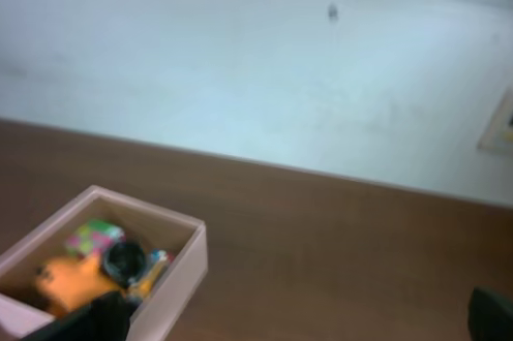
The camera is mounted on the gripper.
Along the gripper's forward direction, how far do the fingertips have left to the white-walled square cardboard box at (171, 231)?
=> ~35.3 cm
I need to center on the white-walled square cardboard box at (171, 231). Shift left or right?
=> left
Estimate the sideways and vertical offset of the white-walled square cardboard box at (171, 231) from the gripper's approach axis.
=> 17.8 cm to the left / 20.1 cm down
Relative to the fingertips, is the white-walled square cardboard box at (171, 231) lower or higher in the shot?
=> higher
